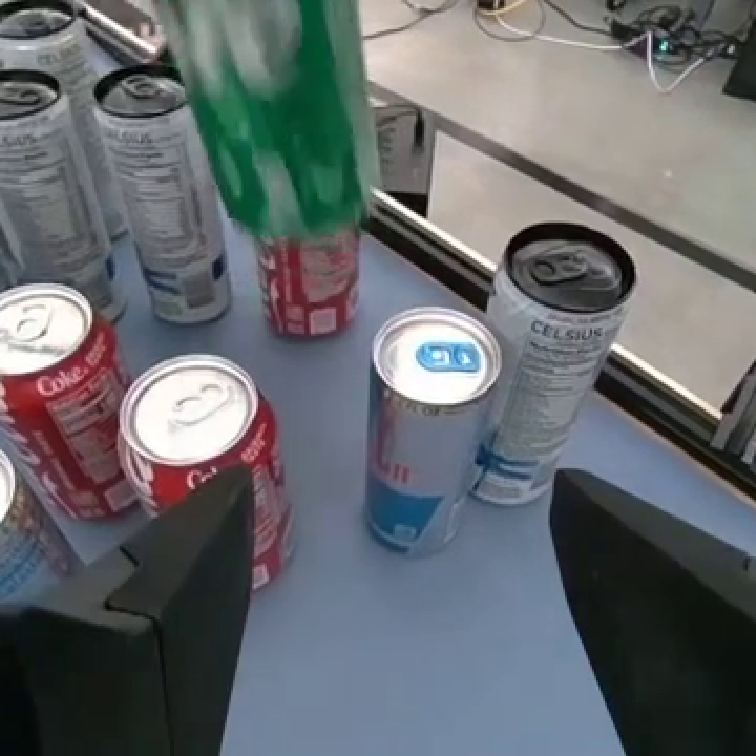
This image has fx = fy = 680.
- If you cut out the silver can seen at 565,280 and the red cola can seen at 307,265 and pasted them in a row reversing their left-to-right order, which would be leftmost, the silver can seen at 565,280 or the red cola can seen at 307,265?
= the silver can
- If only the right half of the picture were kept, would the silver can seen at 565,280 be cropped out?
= no
